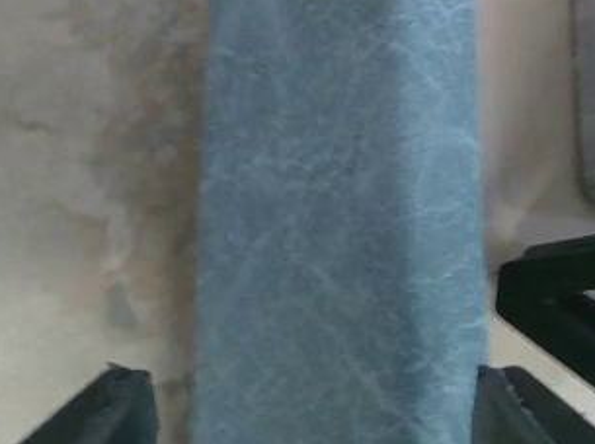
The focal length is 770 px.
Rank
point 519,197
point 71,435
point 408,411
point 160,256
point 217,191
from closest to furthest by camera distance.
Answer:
point 71,435
point 408,411
point 217,191
point 160,256
point 519,197

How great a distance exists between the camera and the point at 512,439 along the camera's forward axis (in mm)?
83

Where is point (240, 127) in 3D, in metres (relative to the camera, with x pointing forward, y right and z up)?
(0.149, -0.011, 0.019)

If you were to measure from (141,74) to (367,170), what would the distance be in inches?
3.16

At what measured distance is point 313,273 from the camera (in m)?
0.128

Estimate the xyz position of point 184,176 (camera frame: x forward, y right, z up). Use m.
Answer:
(0.181, -0.027, 0.011)

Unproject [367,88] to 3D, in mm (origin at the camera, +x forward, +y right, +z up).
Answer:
(119, 11, 21)

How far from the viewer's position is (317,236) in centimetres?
12.7

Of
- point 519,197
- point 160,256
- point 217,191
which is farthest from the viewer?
point 519,197

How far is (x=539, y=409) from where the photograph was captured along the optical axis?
0.261 ft

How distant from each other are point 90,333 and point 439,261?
86 mm

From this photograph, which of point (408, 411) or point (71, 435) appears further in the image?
point (408, 411)

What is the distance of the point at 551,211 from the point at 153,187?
0.135 metres

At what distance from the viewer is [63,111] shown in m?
0.167

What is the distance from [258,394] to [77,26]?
0.302 ft

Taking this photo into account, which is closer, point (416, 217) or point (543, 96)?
point (416, 217)

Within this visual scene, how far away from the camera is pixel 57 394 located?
164 millimetres

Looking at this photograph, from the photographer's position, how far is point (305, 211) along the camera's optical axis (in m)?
0.130

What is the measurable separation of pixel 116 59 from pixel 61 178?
0.100ft

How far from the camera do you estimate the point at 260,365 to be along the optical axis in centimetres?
13.8

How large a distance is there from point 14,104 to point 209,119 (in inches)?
1.67

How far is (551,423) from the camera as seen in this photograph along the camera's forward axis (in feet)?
0.251

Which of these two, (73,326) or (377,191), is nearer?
(377,191)
